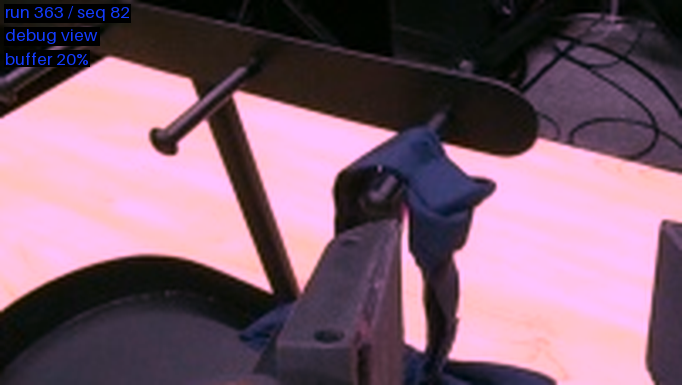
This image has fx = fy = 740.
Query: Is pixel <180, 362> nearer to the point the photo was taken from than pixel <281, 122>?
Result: Yes.
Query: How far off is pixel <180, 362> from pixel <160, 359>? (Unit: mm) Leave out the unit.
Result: 12
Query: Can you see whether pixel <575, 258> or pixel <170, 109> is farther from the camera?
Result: pixel <170, 109>
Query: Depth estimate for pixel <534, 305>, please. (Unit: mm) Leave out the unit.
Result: 372
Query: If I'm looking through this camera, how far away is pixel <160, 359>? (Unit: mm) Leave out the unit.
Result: 394
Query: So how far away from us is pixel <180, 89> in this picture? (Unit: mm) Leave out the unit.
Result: 630
